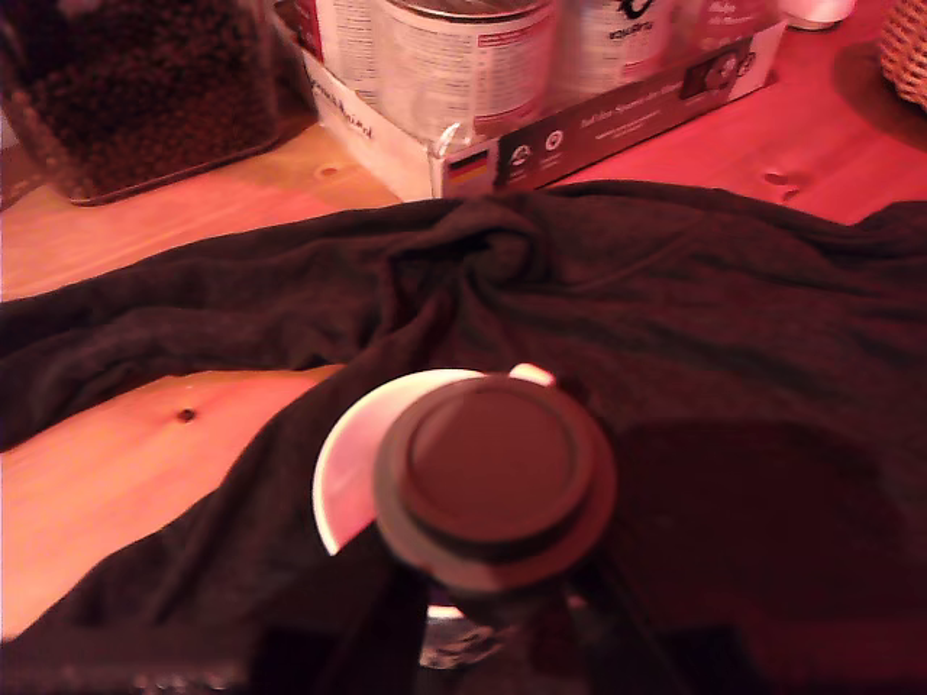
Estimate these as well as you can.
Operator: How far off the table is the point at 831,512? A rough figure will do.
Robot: 0 millimeters
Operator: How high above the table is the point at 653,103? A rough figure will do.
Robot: 30 millimeters
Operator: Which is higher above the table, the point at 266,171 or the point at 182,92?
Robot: The point at 182,92
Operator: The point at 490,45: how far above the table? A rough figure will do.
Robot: 102 millimeters
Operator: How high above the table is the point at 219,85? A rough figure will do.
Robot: 47 millimeters
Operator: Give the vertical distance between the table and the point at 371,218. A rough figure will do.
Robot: 24 millimeters
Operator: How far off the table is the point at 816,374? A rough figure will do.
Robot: 15 millimeters
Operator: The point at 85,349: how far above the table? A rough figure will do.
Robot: 22 millimeters
